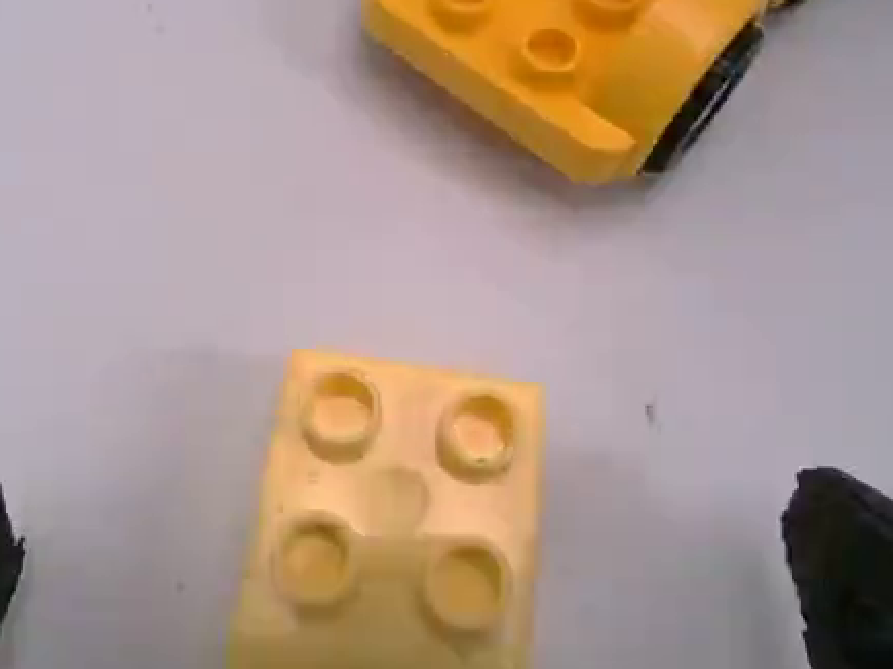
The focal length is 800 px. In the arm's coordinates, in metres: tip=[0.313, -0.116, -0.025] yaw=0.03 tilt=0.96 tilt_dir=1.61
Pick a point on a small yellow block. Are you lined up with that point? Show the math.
Small yellow block: at (393, 548)
Spot straight below the gripper: (403, 516)
Error right in the image ≈ -0.001 m
Error up in the image ≈ -0.004 m
Image right, in the arm's axes = (cos(yaw), sin(yaw)) = (cos(0.03), sin(0.03)) = (1.000, 0.030)
Image up, in the arm's axes = (-sin(yaw), cos(yaw)) = (-0.030, 1.000)
Move = error right × image right + error up × image up = -0.001 × (1.000, 0.030) + (-0.004) × (-0.030, 1.000) = (-0.001, -0.004) m
Target = tip + move = (0.313, -0.116) + (-0.001, -0.004) = (0.312, -0.120) m
Length of the move = √((-0.001)² + (-0.004)²) = 0.004 m
Lined up (within 0.02 m)? 0.004 < 0.02, so yes
